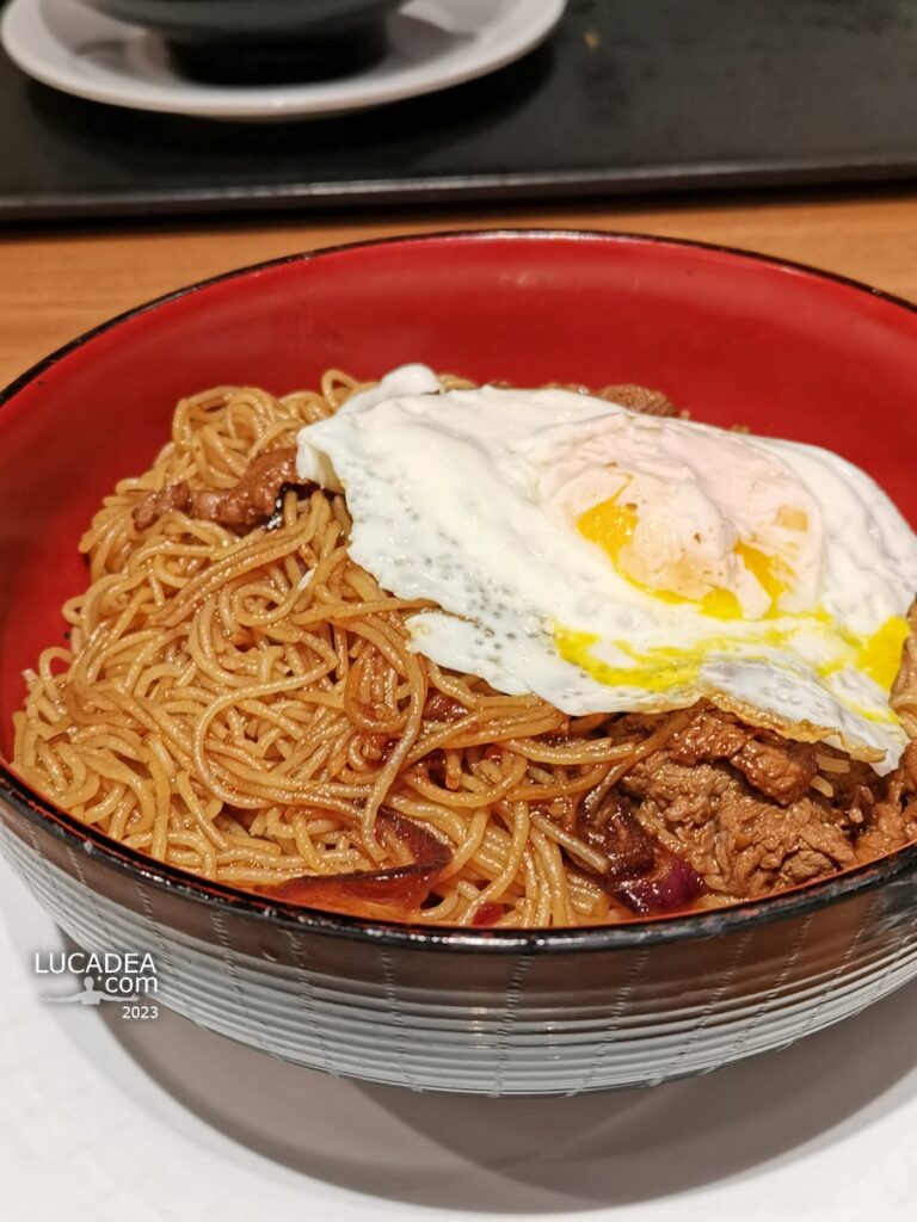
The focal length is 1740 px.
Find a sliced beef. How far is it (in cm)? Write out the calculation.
Location: (736, 826)
Endpoints: (621, 784), (851, 863)
Size in pixels = √((851 - 621)² + (863 - 784)²) = 243 px
Physical size ≈ 4.4 cm
Depth = focal length × physical size / size in pixels = 1740 × 4.4 / 243 = 31.5 cm
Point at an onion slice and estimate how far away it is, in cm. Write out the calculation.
Location: (376, 882)
Endpoints: (271, 898), (450, 851)
Size in pixels = √((450 - 271)² + (898 - 851)²) = 185 px
Physical size ≈ 3.1 cm
Depth = focal length × physical size / size in pixels = 1740 × 3.1 / 185 = 29.2 cm
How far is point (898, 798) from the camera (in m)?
0.321
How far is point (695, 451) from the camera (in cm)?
34.4
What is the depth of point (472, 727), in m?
0.315
